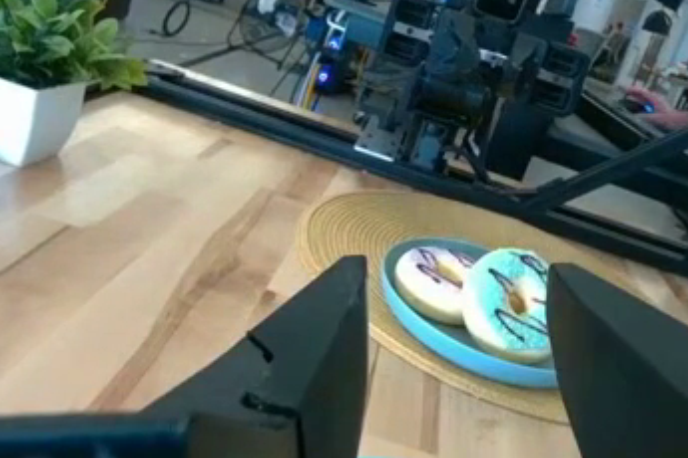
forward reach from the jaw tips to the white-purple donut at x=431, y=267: 30.1 cm
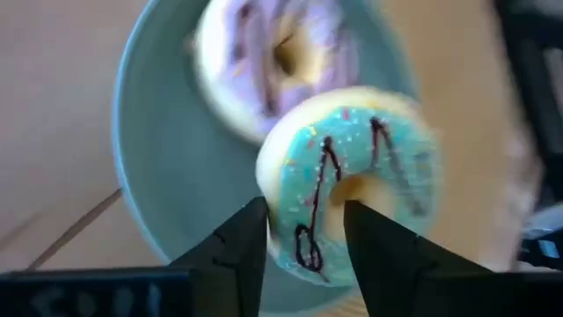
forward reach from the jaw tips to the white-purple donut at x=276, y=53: 4.3 cm
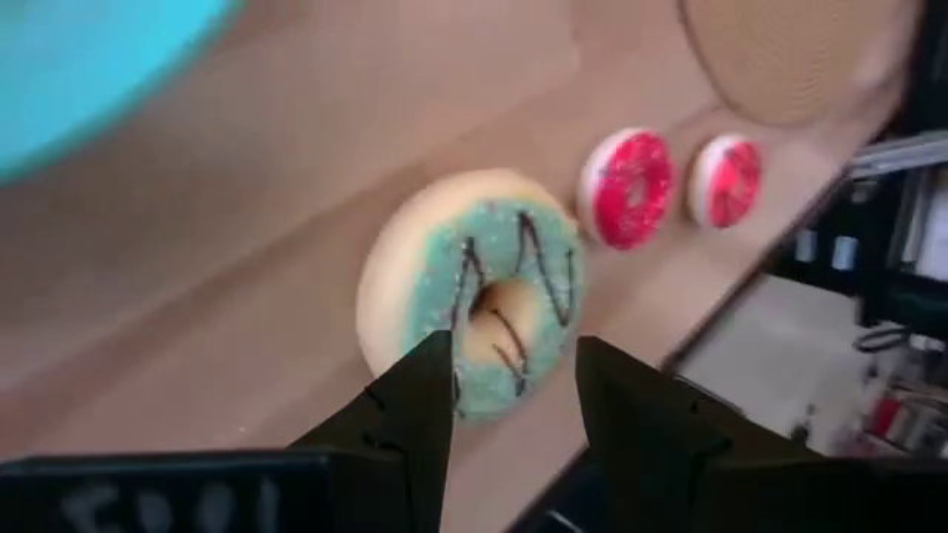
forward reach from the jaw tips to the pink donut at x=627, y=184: 8.8 cm
